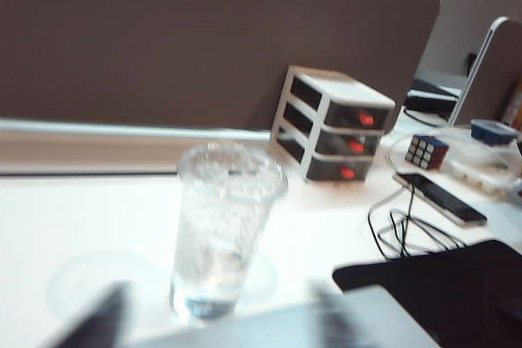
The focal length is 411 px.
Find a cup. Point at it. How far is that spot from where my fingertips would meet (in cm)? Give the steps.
Where the fingertips would meet: at (219, 296), depth ≈ 9.5 cm
Cup: at (226, 230), depth ≈ 33.3 cm
Ahead = object depth − fingertip depth = 33.3 − 9.5 = 23.8 cm
Right of the fingertips ≈ -1.8 cm
Down from the fingertips ≈ 4.2 cm
Total distance = √(ahead² + right² + down²) = √(23.8² + (-1.8)² + 4.2²) = 24.2 cm
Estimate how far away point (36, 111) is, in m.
0.61
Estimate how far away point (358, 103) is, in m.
0.65
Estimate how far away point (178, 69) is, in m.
0.67
